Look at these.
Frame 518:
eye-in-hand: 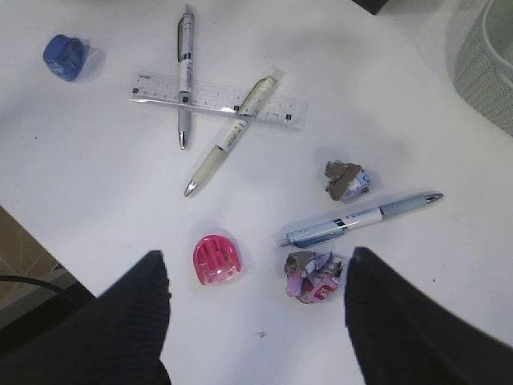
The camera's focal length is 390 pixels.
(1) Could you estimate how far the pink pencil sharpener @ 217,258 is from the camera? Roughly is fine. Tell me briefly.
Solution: Roughly 0.34 m from the viewpoint.
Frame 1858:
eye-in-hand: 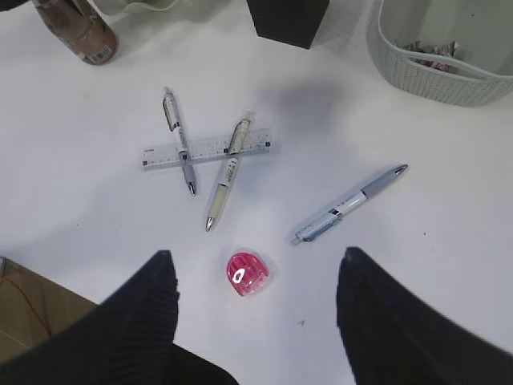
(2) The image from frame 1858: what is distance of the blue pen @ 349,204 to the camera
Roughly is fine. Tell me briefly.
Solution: That's 0.41 m.
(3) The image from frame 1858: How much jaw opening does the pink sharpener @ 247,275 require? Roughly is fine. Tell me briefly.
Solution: Close to 0.04 m.
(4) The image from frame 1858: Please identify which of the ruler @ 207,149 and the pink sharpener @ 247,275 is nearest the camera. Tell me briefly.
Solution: Should be the pink sharpener.
